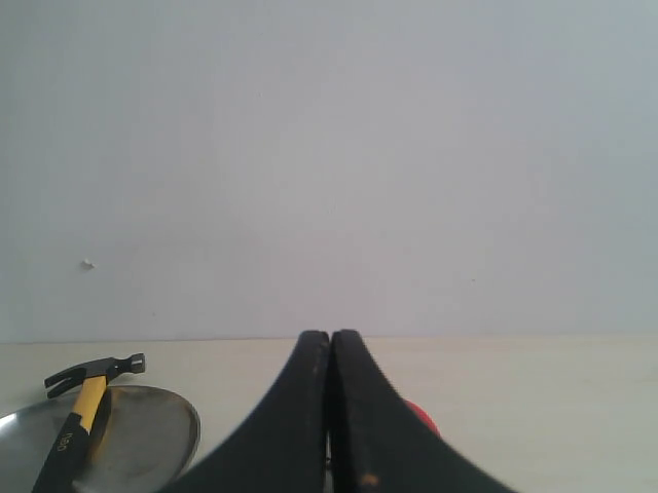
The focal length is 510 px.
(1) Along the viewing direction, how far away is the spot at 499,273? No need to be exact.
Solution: around 26 in
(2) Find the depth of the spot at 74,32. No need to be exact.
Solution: around 25 in
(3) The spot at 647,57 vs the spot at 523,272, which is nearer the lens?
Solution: the spot at 647,57
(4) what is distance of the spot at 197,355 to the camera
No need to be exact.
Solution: around 27 in
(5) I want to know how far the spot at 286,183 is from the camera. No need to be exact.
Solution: around 26 in
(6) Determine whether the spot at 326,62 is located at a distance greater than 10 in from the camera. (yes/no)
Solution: yes
